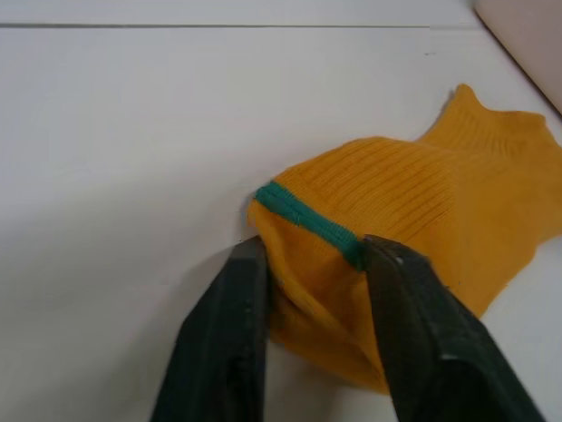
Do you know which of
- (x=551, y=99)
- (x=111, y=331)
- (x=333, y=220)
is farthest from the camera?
(x=551, y=99)

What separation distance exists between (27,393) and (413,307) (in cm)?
7.7

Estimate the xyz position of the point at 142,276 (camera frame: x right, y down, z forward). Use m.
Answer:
(-0.035, 0.017, 0.091)

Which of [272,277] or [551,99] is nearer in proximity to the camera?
[272,277]

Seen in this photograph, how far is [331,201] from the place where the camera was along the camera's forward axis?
0.366 feet

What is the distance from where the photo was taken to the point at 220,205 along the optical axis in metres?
0.108

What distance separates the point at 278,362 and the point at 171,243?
42mm

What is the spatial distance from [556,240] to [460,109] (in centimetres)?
8.3

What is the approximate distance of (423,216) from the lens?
11.9 cm

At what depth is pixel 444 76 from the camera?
0.225 meters

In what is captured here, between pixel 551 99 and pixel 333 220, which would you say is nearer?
pixel 333 220

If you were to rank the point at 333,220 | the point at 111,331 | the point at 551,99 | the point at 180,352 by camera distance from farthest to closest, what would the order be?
the point at 551,99, the point at 333,220, the point at 111,331, the point at 180,352

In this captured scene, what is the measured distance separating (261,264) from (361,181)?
5.4cm

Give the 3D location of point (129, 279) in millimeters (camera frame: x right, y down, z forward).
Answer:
(-38, 17, 89)

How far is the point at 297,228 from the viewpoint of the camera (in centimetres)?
10.2

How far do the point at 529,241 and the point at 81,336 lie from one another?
162 mm

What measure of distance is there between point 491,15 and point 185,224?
0.306 m

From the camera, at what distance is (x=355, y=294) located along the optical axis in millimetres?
97

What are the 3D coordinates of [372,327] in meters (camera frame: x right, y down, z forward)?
(0.024, 0.030, 0.093)

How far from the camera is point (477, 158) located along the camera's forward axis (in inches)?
6.17

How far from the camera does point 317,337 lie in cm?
9.0

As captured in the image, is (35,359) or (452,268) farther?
(452,268)

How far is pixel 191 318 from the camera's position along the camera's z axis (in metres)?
0.066
